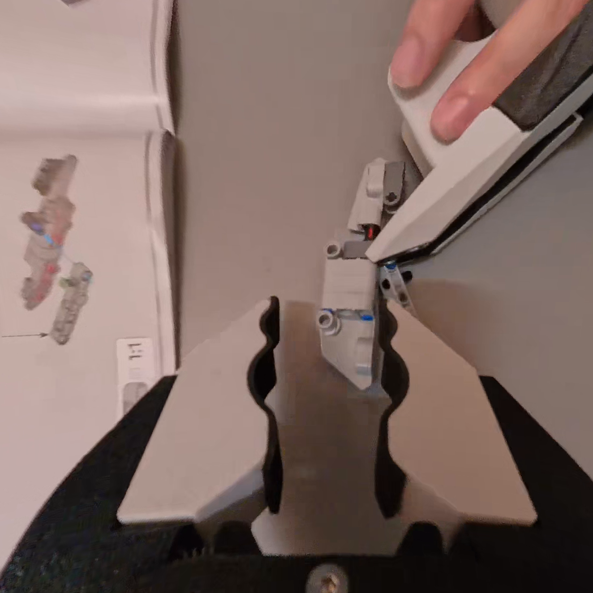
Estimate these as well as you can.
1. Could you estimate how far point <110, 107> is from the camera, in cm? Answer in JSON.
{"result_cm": 19.1}
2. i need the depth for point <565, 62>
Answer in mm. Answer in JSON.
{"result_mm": 103}
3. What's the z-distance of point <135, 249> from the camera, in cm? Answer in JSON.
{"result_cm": 17.2}
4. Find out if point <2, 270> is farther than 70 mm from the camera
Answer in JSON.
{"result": true}
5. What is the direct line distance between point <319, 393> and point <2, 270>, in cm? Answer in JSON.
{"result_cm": 15.0}
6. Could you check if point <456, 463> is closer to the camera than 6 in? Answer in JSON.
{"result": true}
